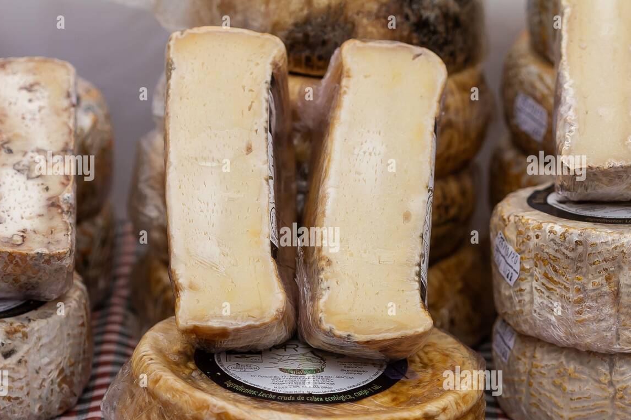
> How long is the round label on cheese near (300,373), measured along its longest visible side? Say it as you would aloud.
Twelve centimetres
